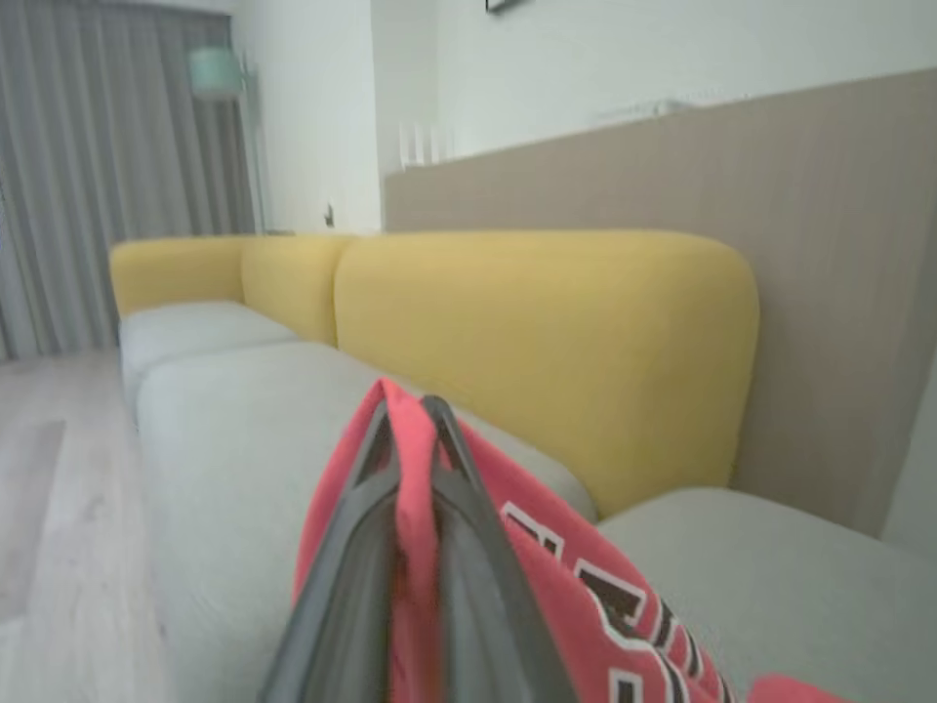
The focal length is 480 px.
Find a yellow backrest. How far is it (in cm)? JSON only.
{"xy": [578, 333], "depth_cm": 74.5}
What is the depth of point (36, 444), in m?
1.636
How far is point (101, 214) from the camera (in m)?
2.877
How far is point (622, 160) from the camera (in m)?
0.970
